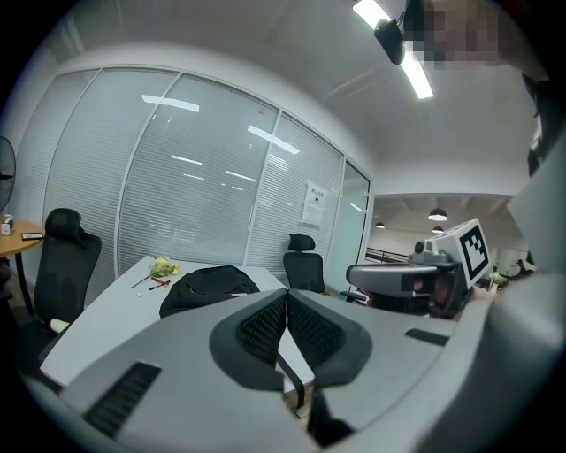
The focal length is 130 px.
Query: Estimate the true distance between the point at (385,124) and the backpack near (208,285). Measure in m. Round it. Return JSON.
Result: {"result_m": 3.4}
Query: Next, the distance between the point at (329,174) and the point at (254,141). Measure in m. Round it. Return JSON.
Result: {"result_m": 1.0}
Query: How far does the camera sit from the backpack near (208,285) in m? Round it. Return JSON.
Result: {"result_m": 0.5}
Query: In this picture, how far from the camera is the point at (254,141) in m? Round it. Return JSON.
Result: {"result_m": 1.1}
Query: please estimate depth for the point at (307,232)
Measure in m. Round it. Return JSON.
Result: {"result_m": 1.5}
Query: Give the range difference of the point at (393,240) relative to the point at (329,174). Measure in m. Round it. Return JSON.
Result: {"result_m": 2.7}
